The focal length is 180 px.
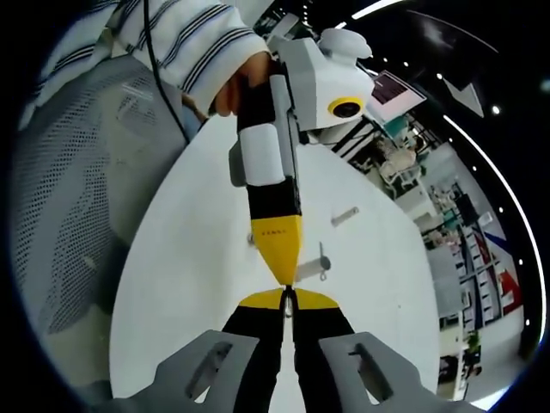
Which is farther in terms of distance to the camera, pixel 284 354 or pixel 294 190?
pixel 284 354

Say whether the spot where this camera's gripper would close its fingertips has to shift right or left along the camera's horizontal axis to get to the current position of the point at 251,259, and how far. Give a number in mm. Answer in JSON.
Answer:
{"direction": "left", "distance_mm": 47}

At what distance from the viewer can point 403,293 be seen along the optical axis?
16.81 inches

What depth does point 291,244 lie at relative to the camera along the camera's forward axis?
9.6cm

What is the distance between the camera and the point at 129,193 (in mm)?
158

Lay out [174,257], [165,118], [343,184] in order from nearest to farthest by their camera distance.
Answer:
1. [174,257]
2. [165,118]
3. [343,184]

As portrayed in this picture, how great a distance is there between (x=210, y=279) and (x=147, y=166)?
16.6 centimetres

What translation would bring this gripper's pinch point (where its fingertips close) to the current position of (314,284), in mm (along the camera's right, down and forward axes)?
(43, 56, 142)

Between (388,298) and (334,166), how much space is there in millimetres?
410

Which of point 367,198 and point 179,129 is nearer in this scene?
point 179,129

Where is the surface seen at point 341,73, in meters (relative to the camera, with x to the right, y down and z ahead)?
(0.037, -0.089, 0.090)

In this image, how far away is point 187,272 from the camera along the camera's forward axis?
17.5 centimetres

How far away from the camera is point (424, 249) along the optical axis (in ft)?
2.640

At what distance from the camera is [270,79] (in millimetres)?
88

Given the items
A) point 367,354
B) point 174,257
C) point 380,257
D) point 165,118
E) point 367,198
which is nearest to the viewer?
point 367,354

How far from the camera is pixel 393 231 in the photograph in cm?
58.3

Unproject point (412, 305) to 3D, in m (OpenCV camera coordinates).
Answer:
(0.423, 0.317, 0.428)

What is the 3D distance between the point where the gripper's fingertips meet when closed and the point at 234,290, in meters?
0.101

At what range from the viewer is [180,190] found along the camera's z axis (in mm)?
217

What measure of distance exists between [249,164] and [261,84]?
54mm

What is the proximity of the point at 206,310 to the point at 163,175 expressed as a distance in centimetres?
19.1

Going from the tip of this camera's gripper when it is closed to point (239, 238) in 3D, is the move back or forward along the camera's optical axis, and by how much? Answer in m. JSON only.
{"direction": "forward", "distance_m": 0.112}

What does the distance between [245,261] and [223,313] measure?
74mm

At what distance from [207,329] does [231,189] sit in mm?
198

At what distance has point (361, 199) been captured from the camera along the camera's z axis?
1.747 feet

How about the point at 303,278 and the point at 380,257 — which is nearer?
the point at 303,278

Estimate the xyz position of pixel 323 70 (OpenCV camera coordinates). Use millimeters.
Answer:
(24, -86, 87)
